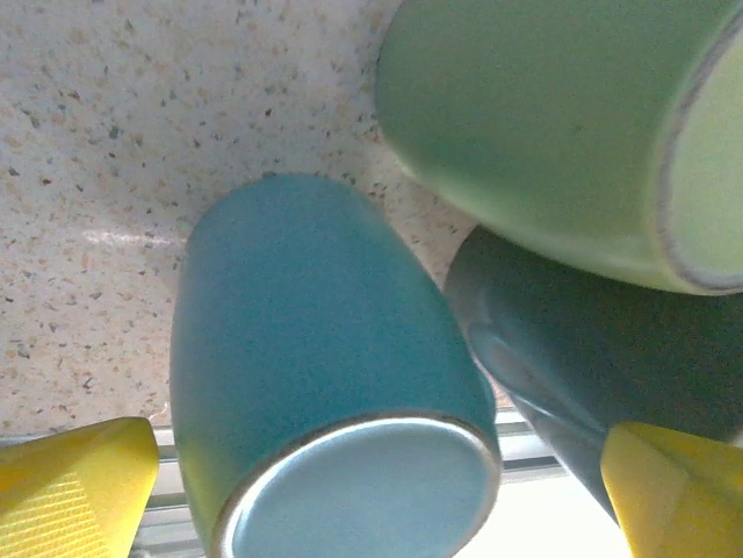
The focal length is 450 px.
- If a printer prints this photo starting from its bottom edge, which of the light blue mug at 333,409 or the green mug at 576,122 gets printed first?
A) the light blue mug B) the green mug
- A) the light blue mug
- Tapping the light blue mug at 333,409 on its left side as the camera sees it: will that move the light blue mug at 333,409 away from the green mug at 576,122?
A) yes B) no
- B) no
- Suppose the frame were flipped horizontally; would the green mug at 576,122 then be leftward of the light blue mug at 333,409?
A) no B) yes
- B) yes
